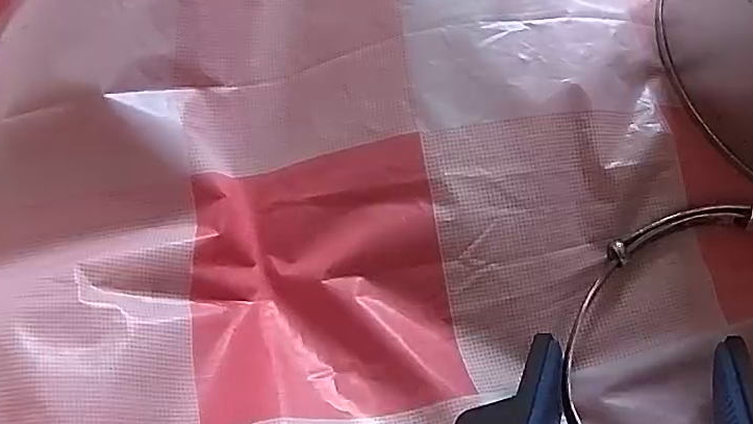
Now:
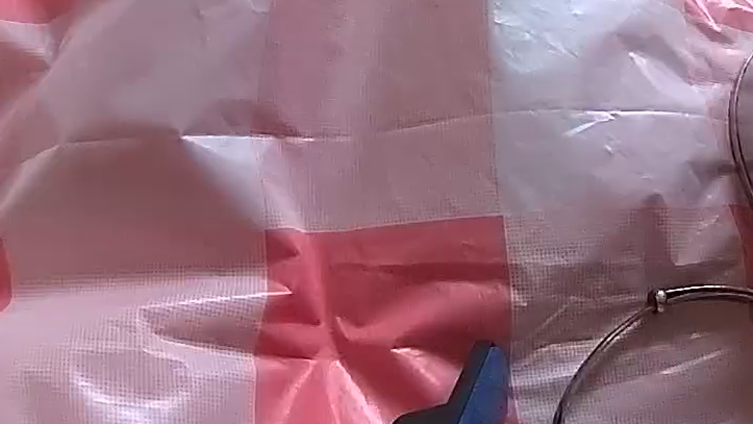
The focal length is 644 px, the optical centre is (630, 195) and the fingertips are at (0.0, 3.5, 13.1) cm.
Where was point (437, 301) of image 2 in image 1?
[364, 226]
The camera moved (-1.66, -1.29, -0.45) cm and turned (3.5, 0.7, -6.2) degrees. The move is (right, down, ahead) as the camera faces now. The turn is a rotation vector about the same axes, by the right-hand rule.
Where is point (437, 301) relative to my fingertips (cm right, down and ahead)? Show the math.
Match in image 1: (364, 226)
Lens distortion: too large to triangulate
Estimated depth ≈ 11.9 cm
Right of the camera = (x - centre x) · depth / focal length = (437 - 630) · 11.9 / 644 = -3.6 cm
Down from the camera = (y - centre y) · depth / focal length = (301 - 195) · 11.9 / 644 = 2.0 cm
From the fingertips = (right, down, depth) - fingertips = (-3.6, 2.0, 11.9) - (0.0, 3.5, 13.1) = (-3.6, -1.5, -1.2) cm
If I closed now, would that point be between the fingertips? maybe
